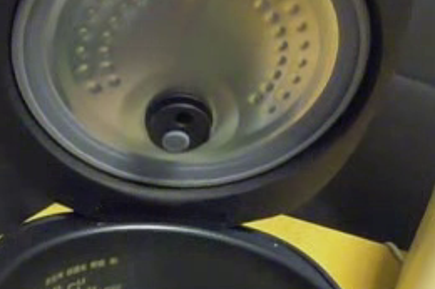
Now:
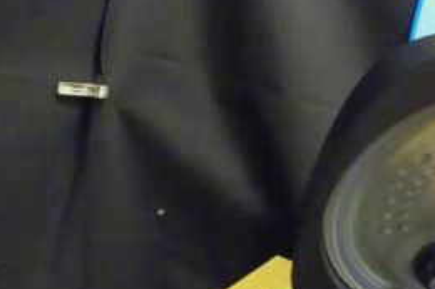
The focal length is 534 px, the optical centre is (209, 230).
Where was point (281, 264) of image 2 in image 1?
hidden
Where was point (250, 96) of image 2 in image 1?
hidden
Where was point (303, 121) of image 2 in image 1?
hidden
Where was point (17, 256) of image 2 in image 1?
out of view
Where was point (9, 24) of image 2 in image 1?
out of view
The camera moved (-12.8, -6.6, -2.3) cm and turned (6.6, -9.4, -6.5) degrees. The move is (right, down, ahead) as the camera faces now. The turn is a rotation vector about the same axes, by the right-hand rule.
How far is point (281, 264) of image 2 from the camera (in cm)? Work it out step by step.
In image 1: hidden, so can't triangulate
Depth: about 94.2 cm
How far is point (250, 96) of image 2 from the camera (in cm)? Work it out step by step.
In image 1: hidden, so can't triangulate
Depth: about 90.1 cm
